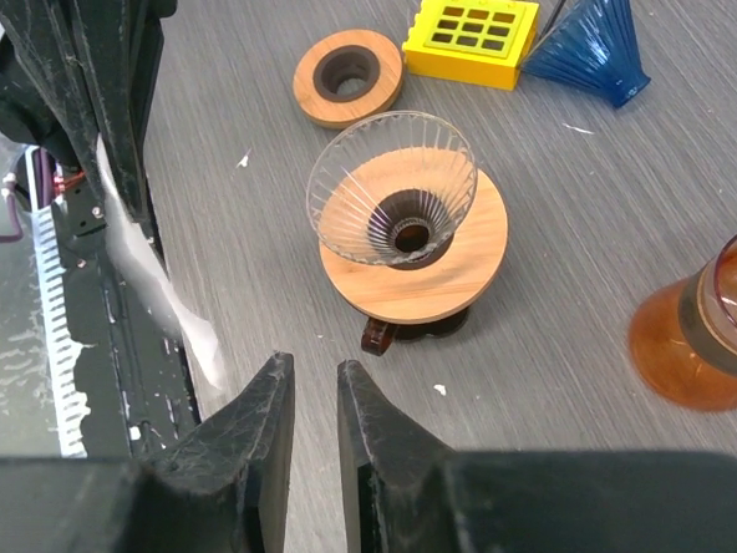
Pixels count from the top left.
lateral gap from the gripper to the blue ribbed cone ... right: 20cm
lateral gap from the gripper to the yellow block ... right: 13cm
forward distance from the jaw tips along the gripper's pointing direction to the blue ribbed cone ... 32cm
